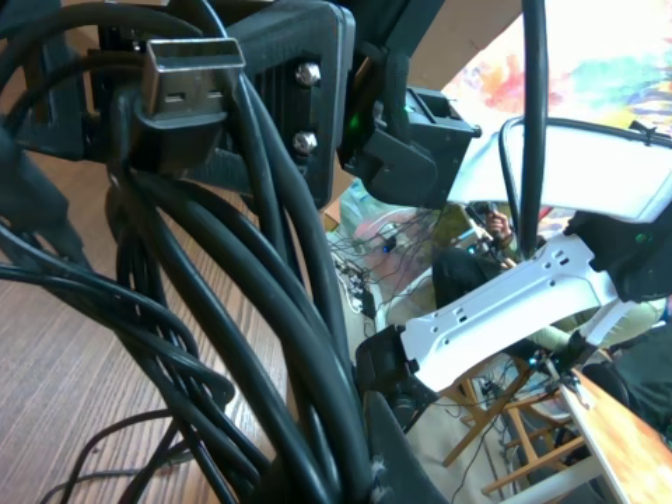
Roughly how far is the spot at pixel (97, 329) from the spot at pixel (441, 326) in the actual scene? Approx. 326 millimetres.
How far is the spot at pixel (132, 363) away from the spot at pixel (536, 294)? Approx. 377 millimetres.
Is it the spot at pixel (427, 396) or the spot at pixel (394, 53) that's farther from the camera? The spot at pixel (427, 396).
